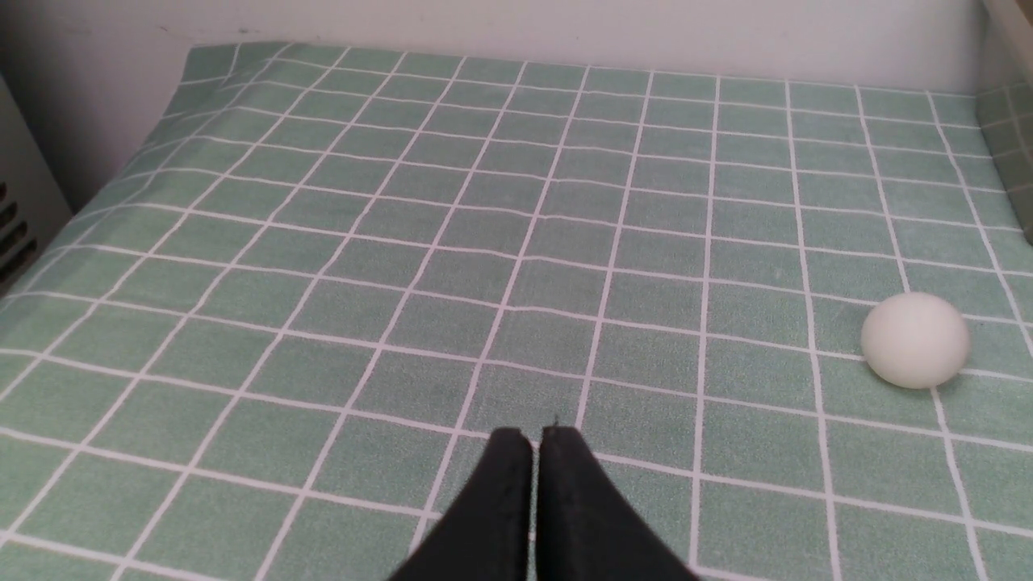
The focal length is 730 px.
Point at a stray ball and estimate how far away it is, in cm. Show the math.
Position in the image: (916, 340)
Edge pixels: (915, 292), (915, 389)
Size in the image = 389 - 292 = 97 px
True size ≈ 3.8 cm
Distance from the camera = focal length * true size / size in the image = 730 * 3.8 / 97 = 28.6 cm
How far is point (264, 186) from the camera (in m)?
0.40
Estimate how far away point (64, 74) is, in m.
0.61
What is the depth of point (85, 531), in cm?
25.0
